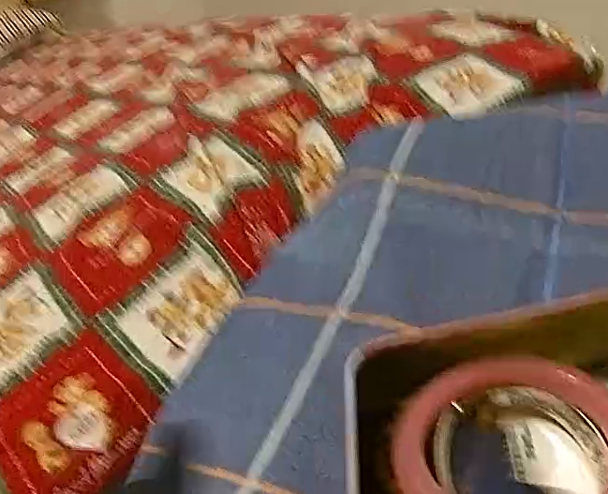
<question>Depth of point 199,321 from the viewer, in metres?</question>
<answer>~0.313 metres</answer>
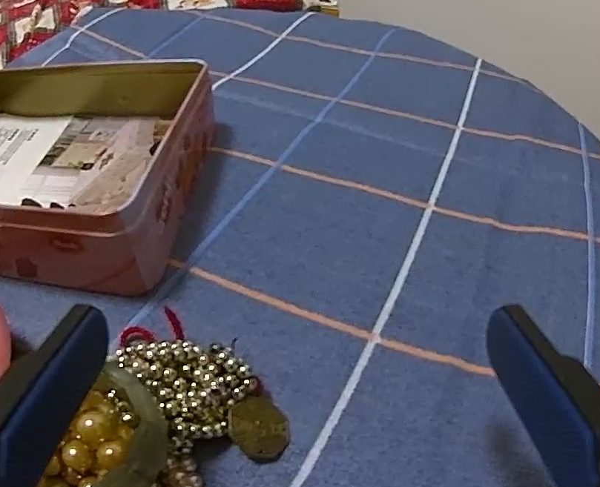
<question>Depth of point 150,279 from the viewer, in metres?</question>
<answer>~0.197 metres</answer>
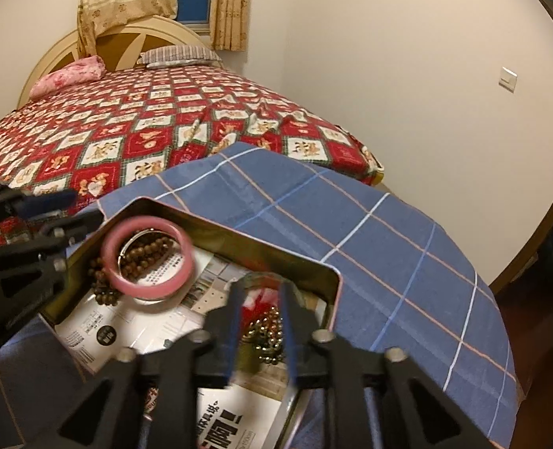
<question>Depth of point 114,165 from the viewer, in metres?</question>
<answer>~0.323 metres</answer>
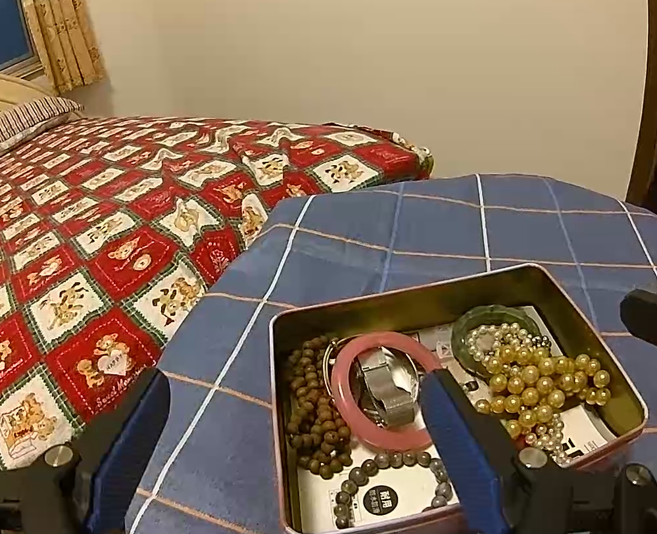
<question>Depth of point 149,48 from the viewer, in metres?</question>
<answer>~2.022 metres</answer>
